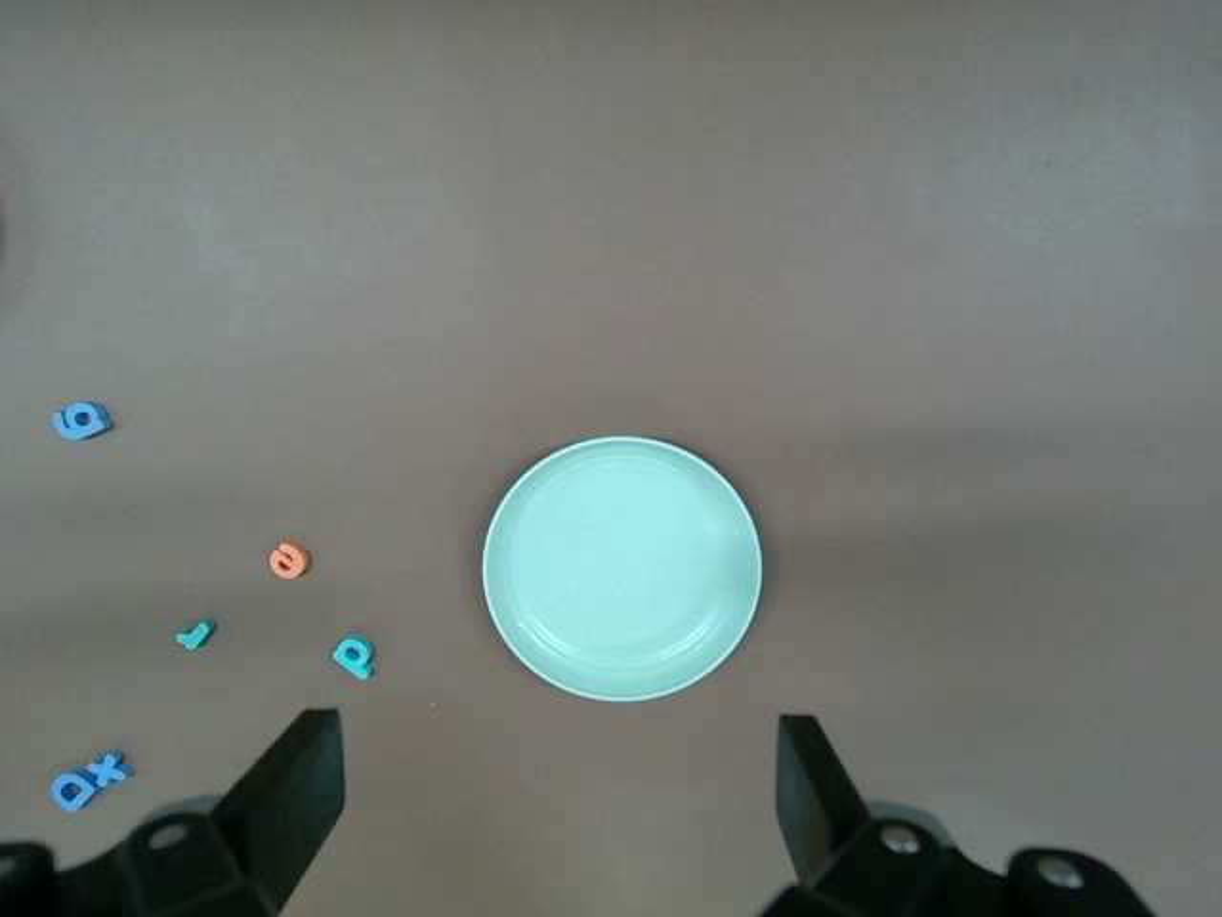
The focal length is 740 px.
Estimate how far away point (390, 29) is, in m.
0.480
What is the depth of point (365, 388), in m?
0.526
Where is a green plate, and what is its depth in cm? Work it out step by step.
Position in the image: (621, 570)
Edges: (526, 472), (719, 666)
Size in the image = √((719 - 526)² + (666 - 472)²) = 274 px
Physical size ≈ 19.9 cm
Distance = focal length · physical size / size in the image = 740 · 19.9 / 274 = 53.7 cm
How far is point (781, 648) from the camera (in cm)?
56.4
